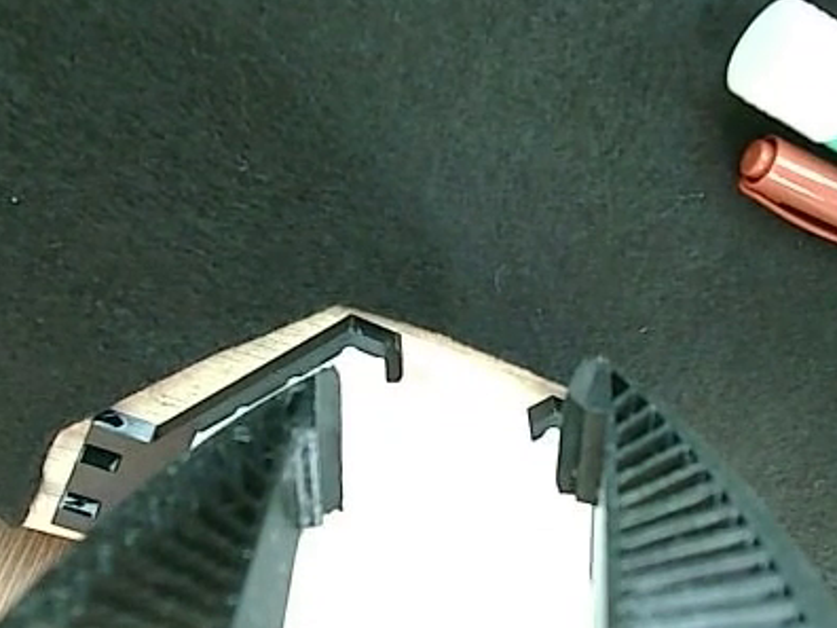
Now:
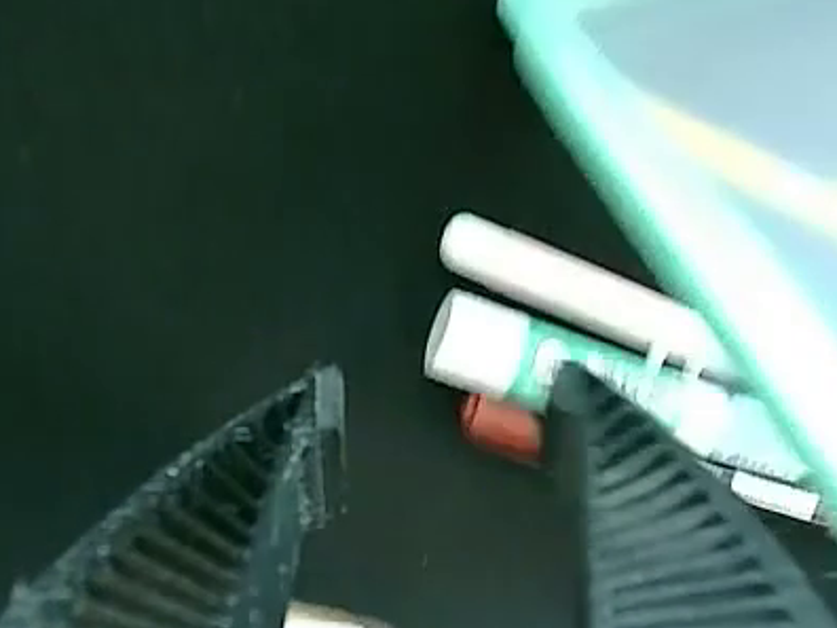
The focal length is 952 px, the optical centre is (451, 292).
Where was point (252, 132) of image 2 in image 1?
out of view
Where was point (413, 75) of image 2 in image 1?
out of view
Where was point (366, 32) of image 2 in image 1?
out of view
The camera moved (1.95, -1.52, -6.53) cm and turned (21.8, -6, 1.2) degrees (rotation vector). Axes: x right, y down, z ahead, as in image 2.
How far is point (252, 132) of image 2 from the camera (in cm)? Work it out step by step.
Same point in image 1: out of view, so can't triangulate
Estimated depth ~ 27.7 cm
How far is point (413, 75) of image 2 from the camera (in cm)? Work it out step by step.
Same point in image 1: out of view, so can't triangulate
Estimated depth ~ 27.4 cm
